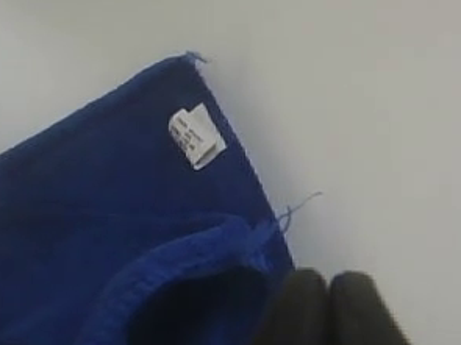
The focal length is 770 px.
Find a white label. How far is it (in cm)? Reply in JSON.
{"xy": [197, 135], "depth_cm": 33.5}
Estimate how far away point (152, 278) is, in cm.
26.5
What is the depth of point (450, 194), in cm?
32.0
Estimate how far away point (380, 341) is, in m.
0.093
